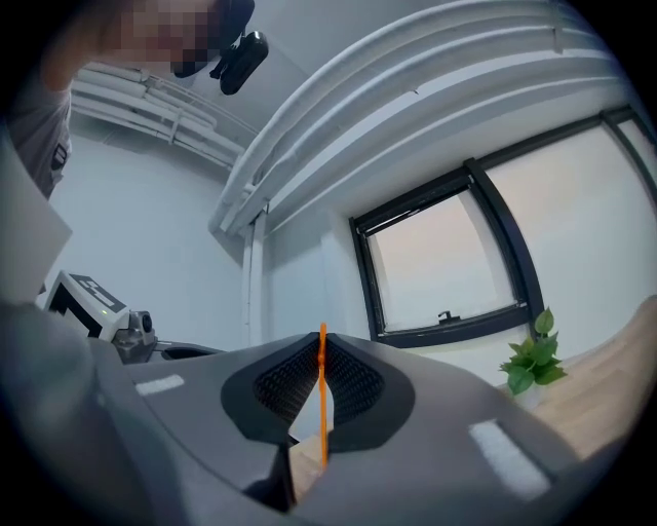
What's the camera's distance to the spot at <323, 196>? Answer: About 1037 mm from the camera.
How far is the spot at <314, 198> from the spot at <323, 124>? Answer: Somewhere around 532 mm.
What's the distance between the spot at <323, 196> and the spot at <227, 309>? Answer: Roughly 1293 mm in a straight line.
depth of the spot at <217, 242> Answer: Roughly 1358 mm from the viewpoint.
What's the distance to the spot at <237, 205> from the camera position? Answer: The depth is 1620 mm.
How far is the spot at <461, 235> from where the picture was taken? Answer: The camera is 703 mm from the spot at <461, 235>.
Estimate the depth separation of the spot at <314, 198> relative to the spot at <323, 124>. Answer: The spot at <314, 198> is farther by 472 mm.
